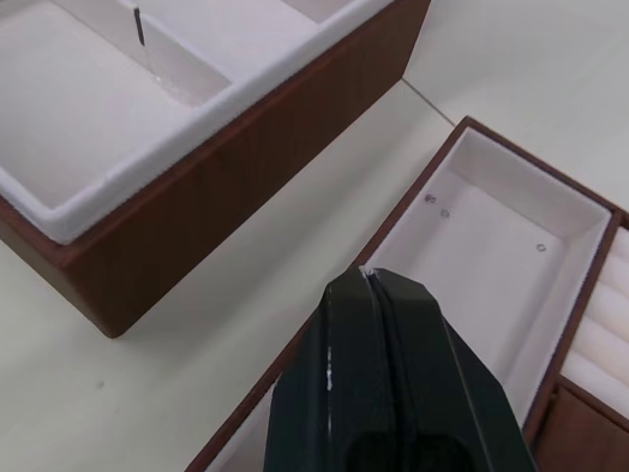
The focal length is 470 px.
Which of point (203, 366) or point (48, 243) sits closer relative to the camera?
point (48, 243)

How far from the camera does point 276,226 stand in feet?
0.570

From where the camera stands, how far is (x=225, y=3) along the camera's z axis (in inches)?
8.59

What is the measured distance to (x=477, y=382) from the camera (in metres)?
0.065

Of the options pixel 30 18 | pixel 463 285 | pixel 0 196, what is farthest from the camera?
pixel 30 18

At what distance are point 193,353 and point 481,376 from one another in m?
0.103

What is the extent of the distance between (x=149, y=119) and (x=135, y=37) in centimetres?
3.3

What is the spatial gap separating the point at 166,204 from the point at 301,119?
57mm

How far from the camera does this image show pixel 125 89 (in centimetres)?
18.5

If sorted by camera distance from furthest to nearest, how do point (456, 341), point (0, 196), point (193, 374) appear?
point (193, 374), point (0, 196), point (456, 341)

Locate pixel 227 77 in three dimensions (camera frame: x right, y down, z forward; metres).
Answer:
(-0.030, -0.055, 0.165)

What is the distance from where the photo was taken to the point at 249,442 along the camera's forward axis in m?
0.122

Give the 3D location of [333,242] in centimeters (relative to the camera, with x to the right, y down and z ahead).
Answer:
(0.7, 0.2, 17.5)

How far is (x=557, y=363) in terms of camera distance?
0.131 metres

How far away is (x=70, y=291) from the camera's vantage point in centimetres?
12.2

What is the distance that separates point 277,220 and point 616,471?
128 mm

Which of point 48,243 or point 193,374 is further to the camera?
point 193,374

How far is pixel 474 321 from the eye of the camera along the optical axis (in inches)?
6.42

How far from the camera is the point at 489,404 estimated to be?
62mm

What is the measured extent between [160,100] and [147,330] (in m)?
0.090

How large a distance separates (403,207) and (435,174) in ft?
0.061

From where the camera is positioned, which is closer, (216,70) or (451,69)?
(216,70)

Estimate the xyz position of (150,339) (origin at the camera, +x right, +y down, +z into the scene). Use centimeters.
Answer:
(-5.1, 3.2, 14.7)
